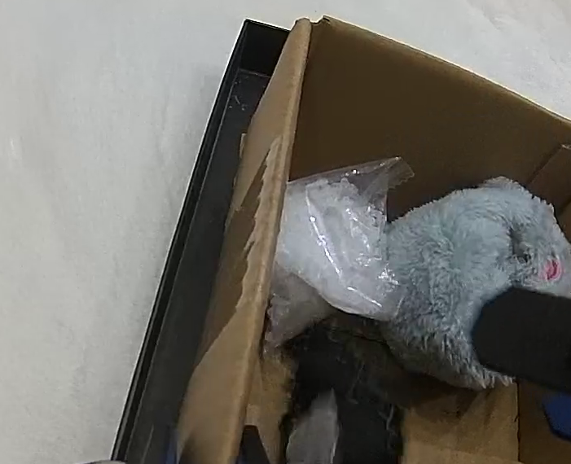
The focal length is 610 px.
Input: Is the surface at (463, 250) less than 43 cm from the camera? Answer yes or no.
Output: yes
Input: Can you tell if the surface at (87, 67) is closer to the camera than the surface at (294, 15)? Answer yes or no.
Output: yes
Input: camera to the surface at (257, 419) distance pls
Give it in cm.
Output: 21.2
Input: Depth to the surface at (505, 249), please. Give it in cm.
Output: 21.4
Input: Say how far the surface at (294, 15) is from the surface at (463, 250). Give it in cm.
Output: 25.1
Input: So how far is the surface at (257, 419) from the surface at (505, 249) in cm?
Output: 11.0
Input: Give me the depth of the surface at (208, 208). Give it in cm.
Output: 26.9
